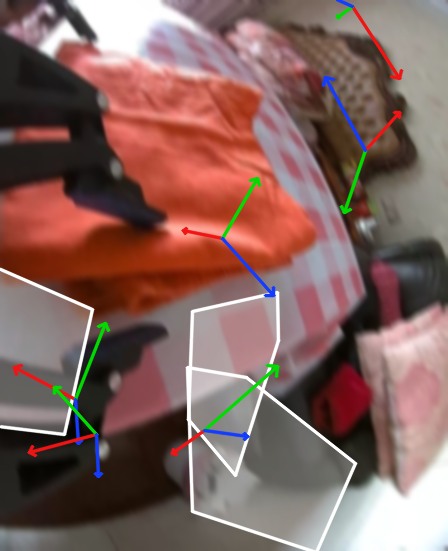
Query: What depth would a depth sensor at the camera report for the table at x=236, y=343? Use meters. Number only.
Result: 0.17
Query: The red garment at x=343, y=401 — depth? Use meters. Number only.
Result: 0.52
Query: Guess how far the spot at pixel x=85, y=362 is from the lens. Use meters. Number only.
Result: 0.06
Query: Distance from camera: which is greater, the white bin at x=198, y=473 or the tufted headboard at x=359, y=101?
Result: tufted headboard
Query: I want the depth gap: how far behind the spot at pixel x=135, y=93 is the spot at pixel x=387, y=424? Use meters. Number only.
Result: 0.31
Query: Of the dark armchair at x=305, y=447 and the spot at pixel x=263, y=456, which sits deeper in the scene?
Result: spot at pixel x=263, y=456
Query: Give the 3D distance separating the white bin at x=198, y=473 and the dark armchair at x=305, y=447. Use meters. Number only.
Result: 0.33
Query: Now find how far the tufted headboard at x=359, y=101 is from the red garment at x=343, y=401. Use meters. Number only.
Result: 1.77
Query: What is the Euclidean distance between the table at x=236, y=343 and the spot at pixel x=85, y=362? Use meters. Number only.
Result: 0.12
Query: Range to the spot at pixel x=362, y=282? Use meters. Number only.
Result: 0.44
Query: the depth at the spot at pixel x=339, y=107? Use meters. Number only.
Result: 1.24
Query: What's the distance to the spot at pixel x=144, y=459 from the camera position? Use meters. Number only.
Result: 0.63
